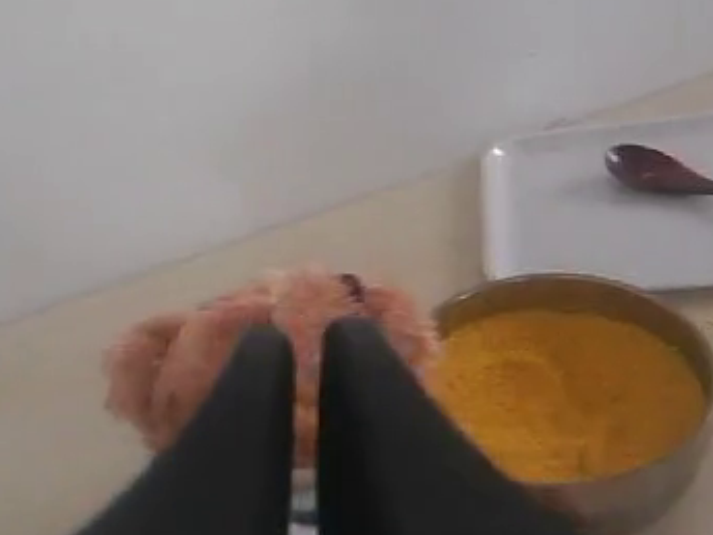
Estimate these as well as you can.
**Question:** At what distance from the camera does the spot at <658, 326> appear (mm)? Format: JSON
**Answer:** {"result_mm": 506}

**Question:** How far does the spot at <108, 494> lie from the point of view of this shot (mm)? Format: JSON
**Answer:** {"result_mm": 559}

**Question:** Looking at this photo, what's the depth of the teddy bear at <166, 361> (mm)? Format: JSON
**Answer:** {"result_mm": 413}

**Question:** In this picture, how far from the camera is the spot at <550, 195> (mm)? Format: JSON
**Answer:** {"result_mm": 717}

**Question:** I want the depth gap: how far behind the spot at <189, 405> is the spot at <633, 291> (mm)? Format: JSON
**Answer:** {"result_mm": 121}

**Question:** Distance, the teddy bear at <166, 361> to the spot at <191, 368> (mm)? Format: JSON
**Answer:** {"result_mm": 17}

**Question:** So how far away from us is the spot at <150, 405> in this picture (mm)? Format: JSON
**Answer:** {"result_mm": 407}

